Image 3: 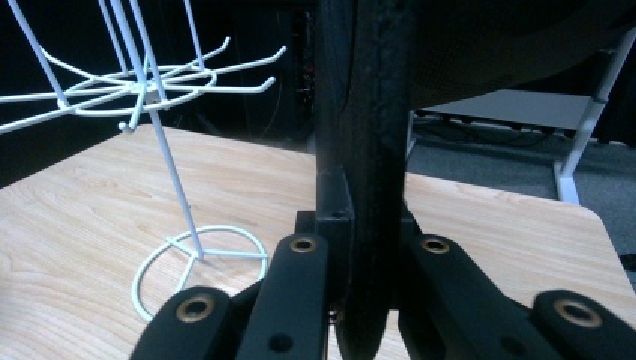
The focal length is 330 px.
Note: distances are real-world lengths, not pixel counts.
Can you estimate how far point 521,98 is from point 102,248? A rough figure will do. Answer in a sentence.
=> distance from point 102,248 to point 521,98 is roughly 1783 mm
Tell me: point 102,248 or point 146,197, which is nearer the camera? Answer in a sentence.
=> Looking at point 102,248 and point 146,197, what sits nearer the lens is point 102,248.
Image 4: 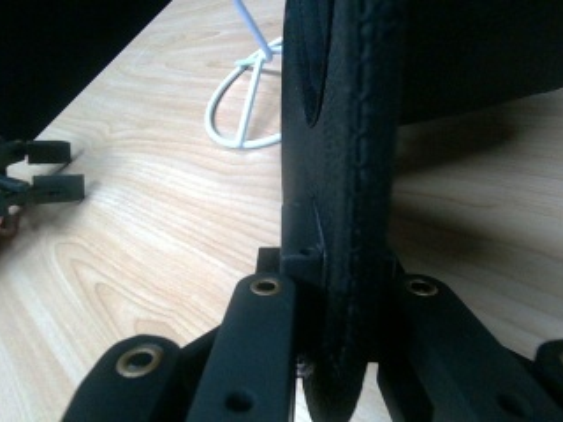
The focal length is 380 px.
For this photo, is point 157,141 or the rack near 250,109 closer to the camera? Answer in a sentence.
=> Point 157,141 and the rack near 250,109 differ in depth, and the closer of them is the rack near 250,109.
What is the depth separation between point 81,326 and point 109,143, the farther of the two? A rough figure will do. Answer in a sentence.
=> In this image, point 109,143 is behind point 81,326 by roughly 152 mm.
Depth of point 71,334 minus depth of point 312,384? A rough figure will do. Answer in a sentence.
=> Taking point 312,384 as the reference, point 71,334 is farther away by 160 mm.
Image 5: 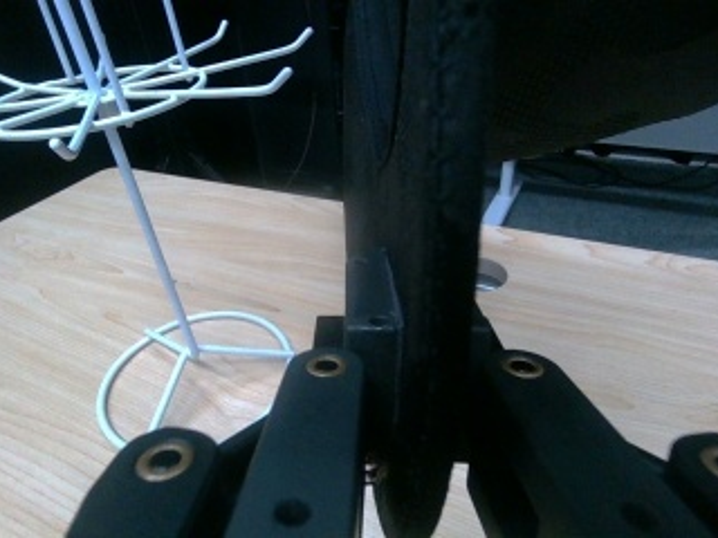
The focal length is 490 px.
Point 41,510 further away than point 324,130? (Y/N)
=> N
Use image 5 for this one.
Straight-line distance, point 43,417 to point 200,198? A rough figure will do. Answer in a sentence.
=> The segment joining point 43,417 and point 200,198 has a length of 332 mm.
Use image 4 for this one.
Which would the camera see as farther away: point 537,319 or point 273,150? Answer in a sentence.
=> Checking point 537,319 against point 273,150, the farther from the camera turns out to be point 273,150.
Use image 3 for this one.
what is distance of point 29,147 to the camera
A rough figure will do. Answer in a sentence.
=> Looking through the camera, point 29,147 is about 671 mm away.
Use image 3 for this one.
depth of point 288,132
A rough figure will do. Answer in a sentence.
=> Seen from the camera, point 288,132 lies at a depth of 1758 mm.
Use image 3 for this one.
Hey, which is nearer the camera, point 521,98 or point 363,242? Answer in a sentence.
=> For point 521,98 versus point 363,242, closer to the camera is point 363,242.
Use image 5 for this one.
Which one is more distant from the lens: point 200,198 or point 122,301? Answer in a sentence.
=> Seen from the camera, of point 200,198 and point 122,301 the further one is point 200,198.
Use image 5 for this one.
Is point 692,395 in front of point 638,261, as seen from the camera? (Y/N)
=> Y
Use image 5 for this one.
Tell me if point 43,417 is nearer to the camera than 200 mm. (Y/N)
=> N
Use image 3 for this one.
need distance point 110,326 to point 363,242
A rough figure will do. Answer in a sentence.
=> A straight line from point 110,326 to point 363,242 would be 331 mm long.
